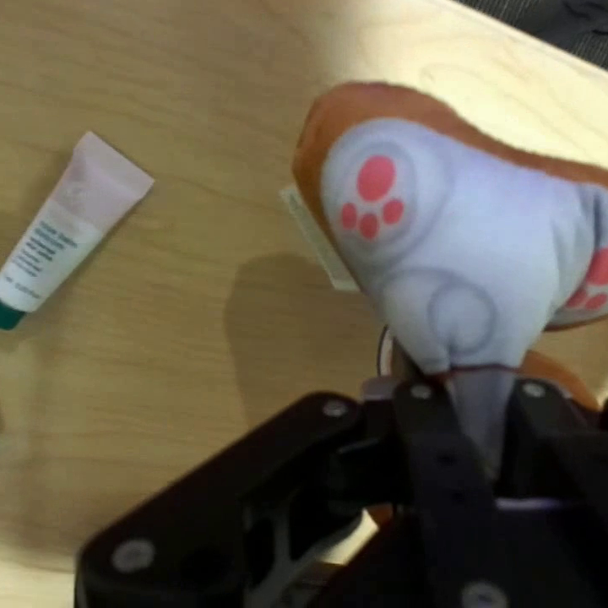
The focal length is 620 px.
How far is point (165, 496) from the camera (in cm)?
9.5
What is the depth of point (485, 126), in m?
0.213
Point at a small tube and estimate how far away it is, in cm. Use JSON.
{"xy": [105, 184], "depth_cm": 19.7}
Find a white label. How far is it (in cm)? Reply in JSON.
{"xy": [61, 237], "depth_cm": 19.7}
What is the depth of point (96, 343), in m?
0.224
